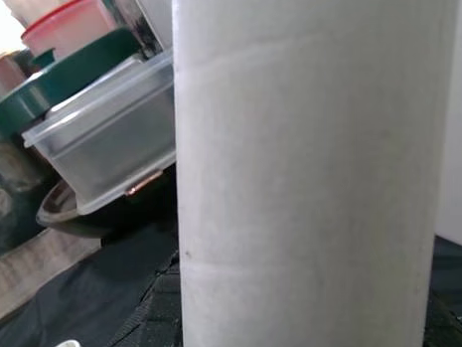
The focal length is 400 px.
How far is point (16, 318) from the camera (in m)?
0.64
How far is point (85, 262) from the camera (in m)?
0.69
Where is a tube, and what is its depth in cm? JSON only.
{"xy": [312, 87], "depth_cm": 5.1}
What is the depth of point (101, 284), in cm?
60.4
